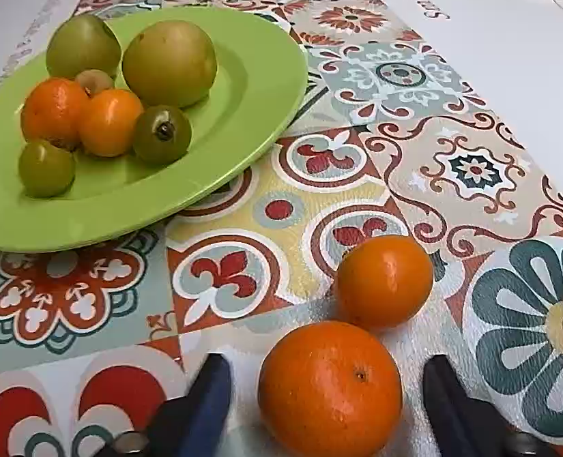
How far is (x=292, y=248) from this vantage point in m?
0.17

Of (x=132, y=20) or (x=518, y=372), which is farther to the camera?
(x=132, y=20)

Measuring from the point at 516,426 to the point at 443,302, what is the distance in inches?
2.15

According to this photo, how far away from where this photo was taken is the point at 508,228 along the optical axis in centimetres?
16.8

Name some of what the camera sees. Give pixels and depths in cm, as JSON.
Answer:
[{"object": "green plate", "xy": [235, 148], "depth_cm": 17.7}]

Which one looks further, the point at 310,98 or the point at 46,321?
the point at 310,98

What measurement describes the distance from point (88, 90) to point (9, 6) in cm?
44.5

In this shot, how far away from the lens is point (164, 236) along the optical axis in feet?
0.57

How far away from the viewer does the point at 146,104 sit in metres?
0.20

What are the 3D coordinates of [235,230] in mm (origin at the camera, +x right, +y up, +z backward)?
(-19, -1, -173)

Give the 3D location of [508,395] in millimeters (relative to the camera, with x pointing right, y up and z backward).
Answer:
(79, -58, -123)

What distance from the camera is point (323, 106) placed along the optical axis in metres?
0.22

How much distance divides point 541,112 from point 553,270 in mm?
129

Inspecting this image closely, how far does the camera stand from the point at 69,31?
0.686ft

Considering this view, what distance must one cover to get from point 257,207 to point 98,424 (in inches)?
4.26

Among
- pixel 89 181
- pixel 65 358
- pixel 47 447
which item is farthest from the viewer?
pixel 89 181

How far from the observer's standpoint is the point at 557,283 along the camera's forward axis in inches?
5.89

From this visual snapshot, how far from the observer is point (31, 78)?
0.24 m
